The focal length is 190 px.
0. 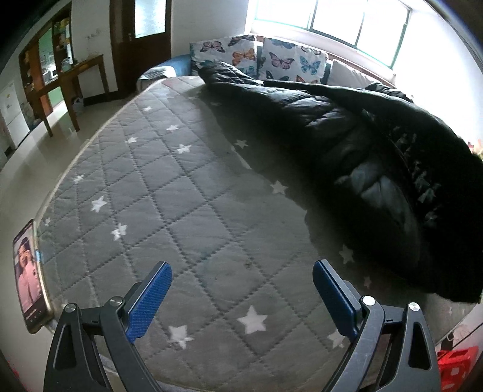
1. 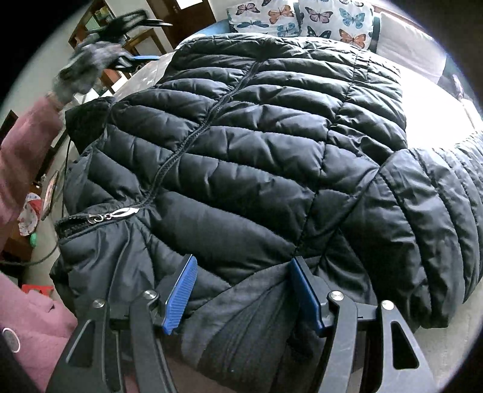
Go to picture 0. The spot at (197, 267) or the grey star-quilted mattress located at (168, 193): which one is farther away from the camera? The grey star-quilted mattress located at (168, 193).
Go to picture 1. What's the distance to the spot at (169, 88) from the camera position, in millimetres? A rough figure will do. 223 mm.
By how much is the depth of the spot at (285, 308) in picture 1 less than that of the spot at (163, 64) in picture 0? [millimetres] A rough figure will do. 1067 mm.
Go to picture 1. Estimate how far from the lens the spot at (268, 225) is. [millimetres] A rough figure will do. 127 mm.
